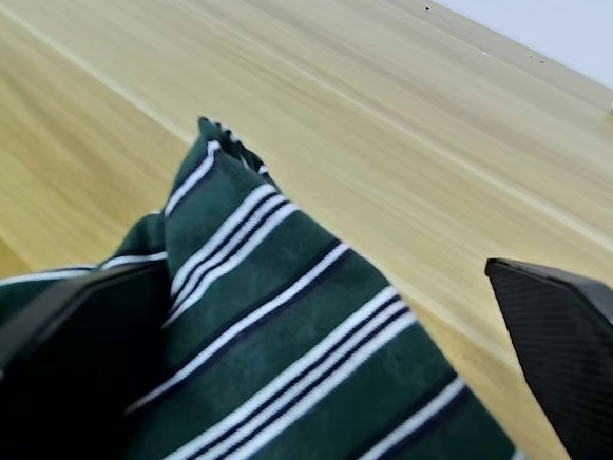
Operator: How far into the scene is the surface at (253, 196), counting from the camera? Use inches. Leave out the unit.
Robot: 4
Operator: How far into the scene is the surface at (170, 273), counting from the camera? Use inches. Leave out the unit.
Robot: 3
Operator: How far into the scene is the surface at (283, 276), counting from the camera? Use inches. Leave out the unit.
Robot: 4
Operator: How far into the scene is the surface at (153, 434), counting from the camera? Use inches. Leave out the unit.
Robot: 3
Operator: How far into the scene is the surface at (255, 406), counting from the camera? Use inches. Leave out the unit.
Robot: 3
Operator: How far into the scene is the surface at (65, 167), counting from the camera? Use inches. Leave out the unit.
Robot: 5
